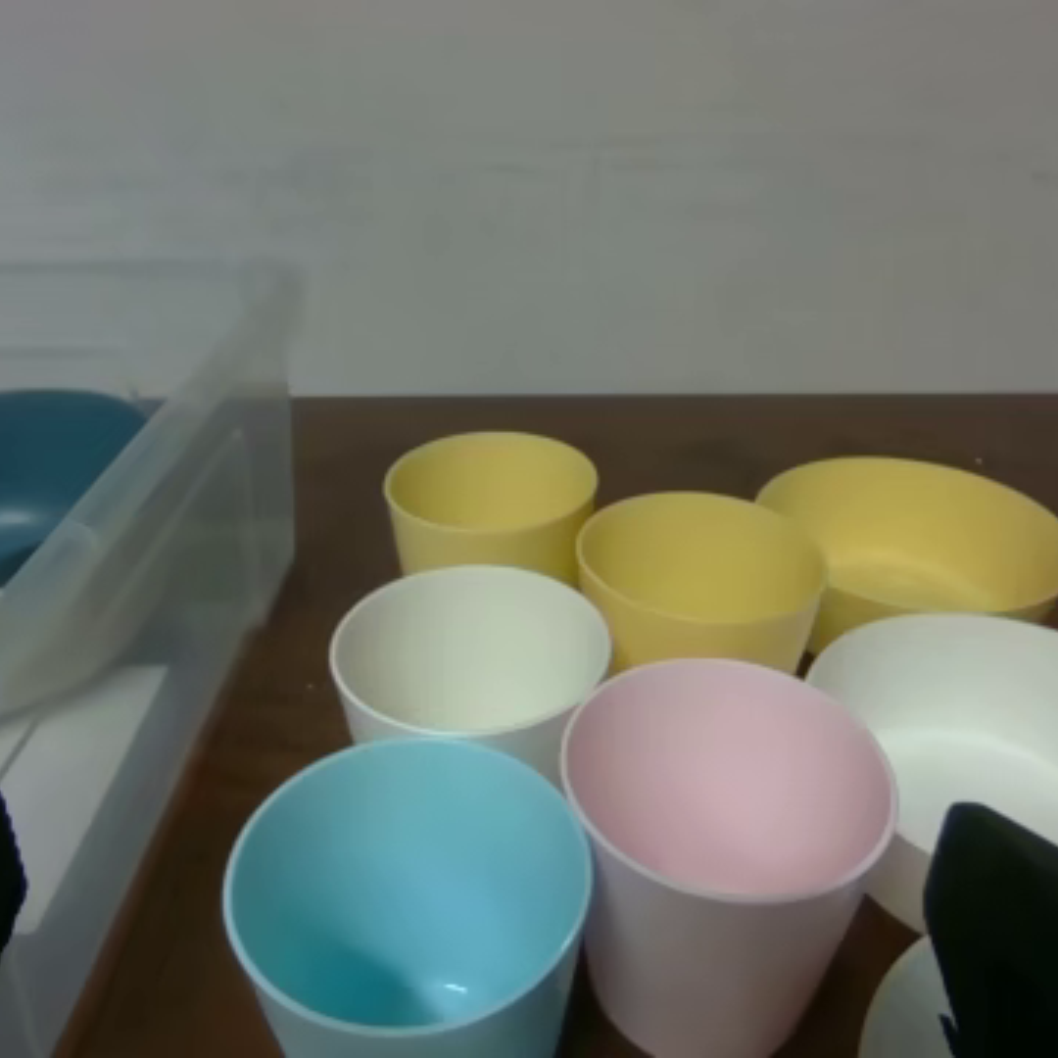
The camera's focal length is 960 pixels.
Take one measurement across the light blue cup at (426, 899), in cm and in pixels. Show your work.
True size ≈ 7.5 cm
Edges: (224, 899), (589, 899)
Size in pixels = 589 - 224 = 365 px
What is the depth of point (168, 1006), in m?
0.26
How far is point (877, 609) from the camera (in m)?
0.33
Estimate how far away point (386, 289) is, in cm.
59.2
